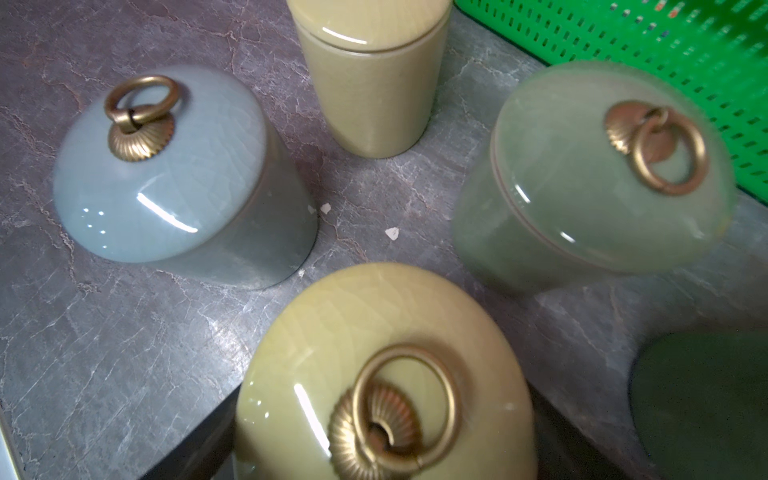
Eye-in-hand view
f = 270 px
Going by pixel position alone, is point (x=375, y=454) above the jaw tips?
No
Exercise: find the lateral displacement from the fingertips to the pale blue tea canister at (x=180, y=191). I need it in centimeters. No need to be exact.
Left by 7 cm
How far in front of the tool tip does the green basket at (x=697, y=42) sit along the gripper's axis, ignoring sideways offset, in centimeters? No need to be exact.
10 cm
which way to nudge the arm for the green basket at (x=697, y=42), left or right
Right
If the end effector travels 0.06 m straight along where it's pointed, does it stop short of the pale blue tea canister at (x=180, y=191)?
No
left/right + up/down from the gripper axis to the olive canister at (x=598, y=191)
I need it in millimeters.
Right by 67 mm, then up by 62 mm
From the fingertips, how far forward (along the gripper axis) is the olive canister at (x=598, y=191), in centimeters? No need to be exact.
2 cm
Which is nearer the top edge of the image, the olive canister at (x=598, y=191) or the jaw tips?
The olive canister at (x=598, y=191)
